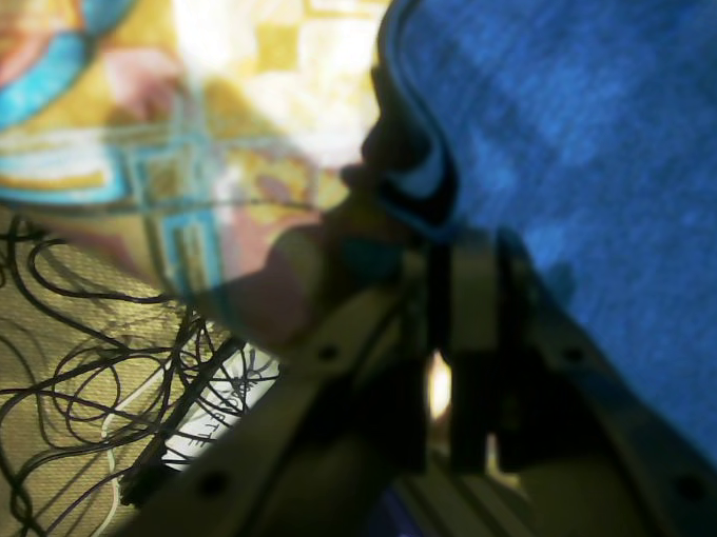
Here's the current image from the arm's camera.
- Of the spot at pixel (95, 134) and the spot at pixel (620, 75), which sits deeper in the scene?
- The spot at pixel (620, 75).
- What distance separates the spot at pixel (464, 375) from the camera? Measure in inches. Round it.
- 4 inches.
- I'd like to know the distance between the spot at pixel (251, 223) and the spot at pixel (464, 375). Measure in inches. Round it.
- 2 inches.
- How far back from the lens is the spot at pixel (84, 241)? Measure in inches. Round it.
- 4 inches.
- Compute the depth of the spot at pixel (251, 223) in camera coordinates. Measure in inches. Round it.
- 4 inches.
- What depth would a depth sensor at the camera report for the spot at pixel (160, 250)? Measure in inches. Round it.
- 4 inches.
